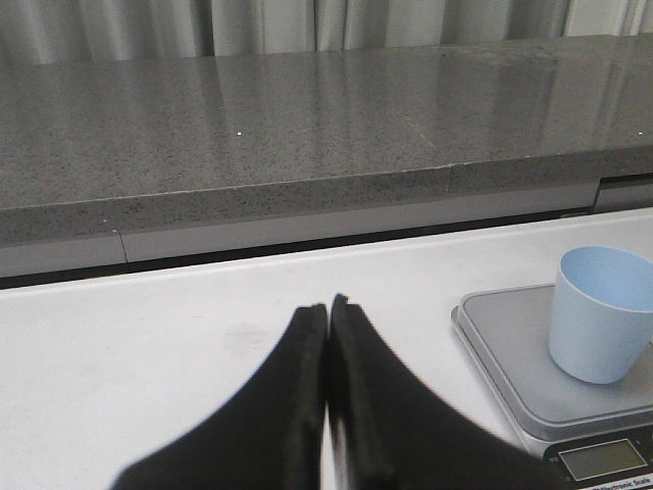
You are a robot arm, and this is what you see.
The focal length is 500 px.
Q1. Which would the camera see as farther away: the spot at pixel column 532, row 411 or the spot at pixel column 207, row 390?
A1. the spot at pixel column 207, row 390

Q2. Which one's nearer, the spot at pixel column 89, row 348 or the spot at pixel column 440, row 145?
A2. the spot at pixel column 89, row 348

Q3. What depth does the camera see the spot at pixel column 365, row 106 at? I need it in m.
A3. approximately 0.765 m

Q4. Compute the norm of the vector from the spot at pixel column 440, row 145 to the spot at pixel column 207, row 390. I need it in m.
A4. approximately 0.400 m

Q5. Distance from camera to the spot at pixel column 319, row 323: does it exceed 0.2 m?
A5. no

